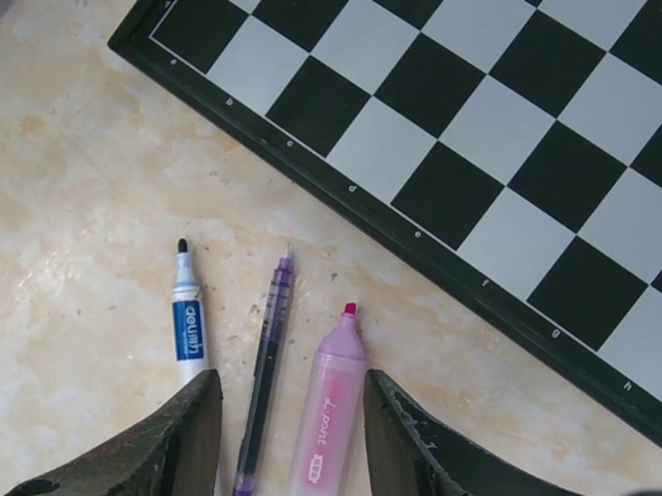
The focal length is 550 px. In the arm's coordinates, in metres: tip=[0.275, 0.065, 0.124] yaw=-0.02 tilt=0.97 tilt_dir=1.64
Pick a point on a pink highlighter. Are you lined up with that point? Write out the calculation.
Pink highlighter: pixel (336, 386)
Where the gripper would land, going straight down: (325, 373)
Error right in the picture ≈ 0.004 m
Error up in the picture ≈ -0.006 m
Picture right, in the arm's axes = (cos(yaw), sin(yaw)) = (cos(-0.02), sin(-0.02)) = (1.000, -0.020)
Picture up, in the arm's axes = (-sin(yaw), cos(yaw)) = (0.020, 1.000)
Move = error right × picture right + error up × picture up = 0.004 × (1.000, -0.020) + (-0.006) × (0.020, 1.000) = (0.004, -0.006) m
Goal = tip + move = (0.275, 0.065) + (0.004, -0.006) = (0.279, 0.059) m
Length of the move = √(0.004² + (-0.006)²) = 0.007 m
Lined up (within 0.02 m)? 0.007 < 0.02, so yes
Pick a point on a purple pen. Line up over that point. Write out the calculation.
Purple pen: pixel (279, 297)
Where the gripper would land, going straight down: (325, 373)
Error right in the picture ≈ -0.023 m
Error up in the picture ≈ 0.036 m
Picture right, in the arm's axes = (cos(yaw), sin(yaw)) = (cos(-0.02), sin(-0.02)) = (1.000, -0.020)
Picture up, in the arm's axes = (-sin(yaw), cos(yaw)) = (0.020, 1.000)
Move = error right × picture right + error up × picture up = -0.023 × (1.000, -0.020) + 0.036 × (0.020, 1.000) = (-0.022, 0.036) m
Goal = tip + move = (0.275, 0.065) + (-0.022, 0.036) = (0.253, 0.101) m
Length of the move = √((-0.022)² + 0.036²) = 0.042 m
Lined up already (within 0.02 m)? 0.042 ≥ 0.02, so no
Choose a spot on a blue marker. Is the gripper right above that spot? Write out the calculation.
Blue marker: pixel (190, 329)
Where the gripper would land, going straight down: (325, 373)
Error right in the picture ≈ -0.064 m
Error up in the picture ≈ 0.021 m
Picture right, in the arm's axes = (cos(yaw), sin(yaw)) = (cos(-0.02), sin(-0.02)) = (1.000, -0.020)
Picture up, in the arm's axes = (-sin(yaw), cos(yaw)) = (0.020, 1.000)
Move = error right × picture right + error up × picture up = -0.064 × (1.000, -0.020) + 0.021 × (0.020, 1.000) = (-0.064, 0.022) m
Goal = tip + move = (0.275, 0.065) + (-0.064, 0.022) = (0.211, 0.087) m
Length of the move = √((-0.064)² + 0.022²) = 0.068 m
Lined up (within 0.02 m)? 0.068 ≥ 0.02, so no
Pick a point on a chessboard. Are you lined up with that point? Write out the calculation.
Chessboard: pixel (577, 148)
Where the gripper would land, going straight down: (325, 373)
Error right in the picture ≈ 0.108 m
Error up in the picture ≈ 0.095 m
Picture right, in the arm's axes = (cos(yaw), sin(yaw)) = (cos(-0.02), sin(-0.02)) = (1.000, -0.020)
Picture up, in the arm's axes = (-sin(yaw), cos(yaw)) = (0.020, 1.000)
Move = error right × picture right + error up × picture up = 0.108 × (1.000, -0.020) + 0.095 × (0.020, 1.000) = (0.110, 0.093) m
Goal = tip + move = (0.275, 0.065) + (0.110, 0.093) = (0.385, 0.158) m
Length of the move = √(0.110² + 0.093²) = 0.144 m
Lined up (within 0.02 m)? 0.144 ≥ 0.02, so no
